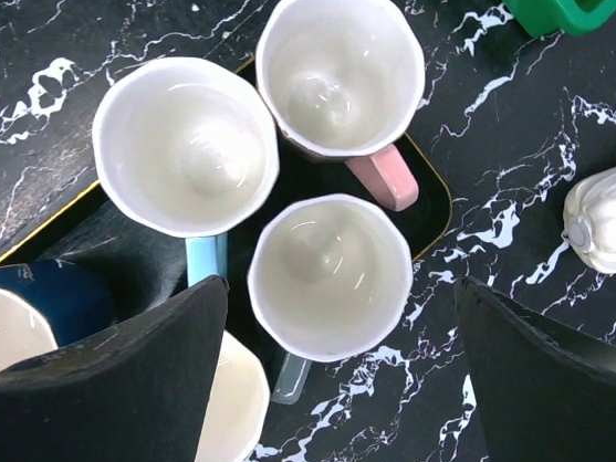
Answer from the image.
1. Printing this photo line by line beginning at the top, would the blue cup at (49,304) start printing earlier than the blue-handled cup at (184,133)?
no
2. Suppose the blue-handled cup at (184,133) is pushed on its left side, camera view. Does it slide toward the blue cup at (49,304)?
no
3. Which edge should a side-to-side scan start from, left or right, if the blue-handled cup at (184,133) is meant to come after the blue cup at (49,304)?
left
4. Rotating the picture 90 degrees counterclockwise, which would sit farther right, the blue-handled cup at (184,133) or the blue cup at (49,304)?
the blue cup
